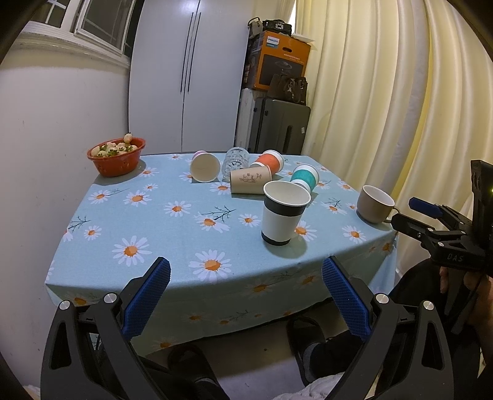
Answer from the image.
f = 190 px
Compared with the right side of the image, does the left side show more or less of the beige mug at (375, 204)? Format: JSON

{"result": "less"}

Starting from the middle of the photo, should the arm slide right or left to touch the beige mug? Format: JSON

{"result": "right"}

